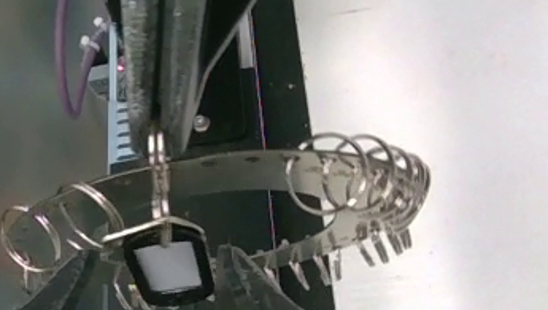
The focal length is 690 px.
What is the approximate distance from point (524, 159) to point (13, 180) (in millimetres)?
395

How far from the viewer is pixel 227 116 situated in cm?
54.8

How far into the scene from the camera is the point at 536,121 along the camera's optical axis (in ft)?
1.692

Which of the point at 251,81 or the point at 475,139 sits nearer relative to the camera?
the point at 475,139

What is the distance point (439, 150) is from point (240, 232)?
15.4cm

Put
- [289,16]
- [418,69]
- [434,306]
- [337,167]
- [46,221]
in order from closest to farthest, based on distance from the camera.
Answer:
[46,221]
[337,167]
[434,306]
[418,69]
[289,16]

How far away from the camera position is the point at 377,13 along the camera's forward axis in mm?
575

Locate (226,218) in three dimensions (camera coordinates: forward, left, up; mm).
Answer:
(518, 37, -48)

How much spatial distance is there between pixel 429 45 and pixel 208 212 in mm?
213

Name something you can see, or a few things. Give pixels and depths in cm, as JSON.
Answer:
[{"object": "key", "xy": [169, 269], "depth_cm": 16.9}]

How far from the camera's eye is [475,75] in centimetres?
53.8

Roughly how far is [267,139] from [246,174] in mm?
356

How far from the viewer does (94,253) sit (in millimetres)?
138

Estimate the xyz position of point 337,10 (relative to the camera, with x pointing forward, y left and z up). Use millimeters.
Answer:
(583, -49, 118)

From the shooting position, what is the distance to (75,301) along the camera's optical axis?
10.8cm

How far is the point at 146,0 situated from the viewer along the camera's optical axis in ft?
0.516

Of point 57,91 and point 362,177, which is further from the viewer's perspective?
point 57,91

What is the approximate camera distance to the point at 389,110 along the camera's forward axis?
0.535 metres
